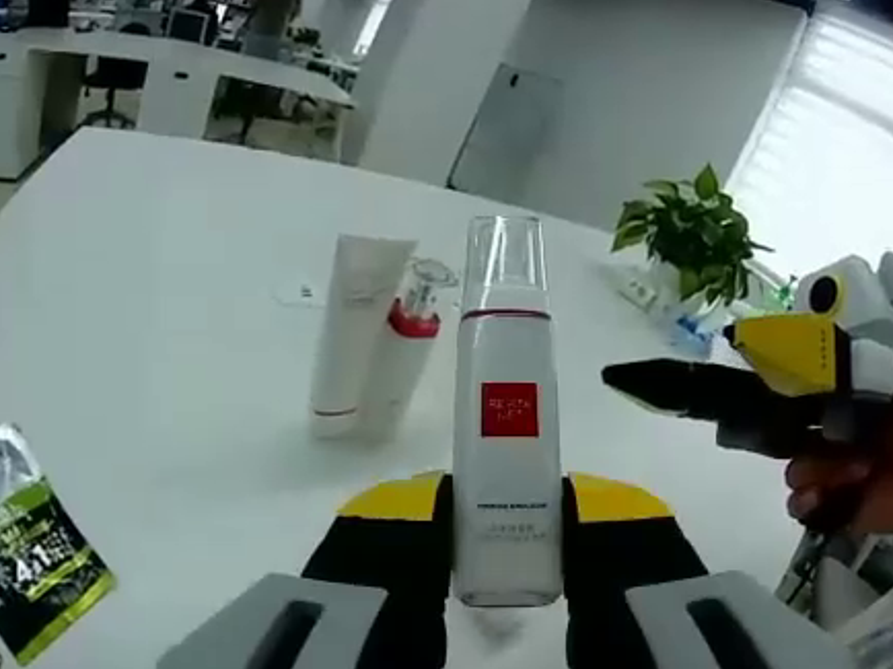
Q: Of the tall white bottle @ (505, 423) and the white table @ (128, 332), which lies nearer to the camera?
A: The nearer one is the tall white bottle.
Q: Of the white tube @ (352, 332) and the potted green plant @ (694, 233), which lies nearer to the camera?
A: The nearer one is the white tube.
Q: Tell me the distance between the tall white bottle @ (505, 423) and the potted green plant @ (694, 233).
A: Looks like 92.2 centimeters.
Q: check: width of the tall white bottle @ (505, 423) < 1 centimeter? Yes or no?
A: No
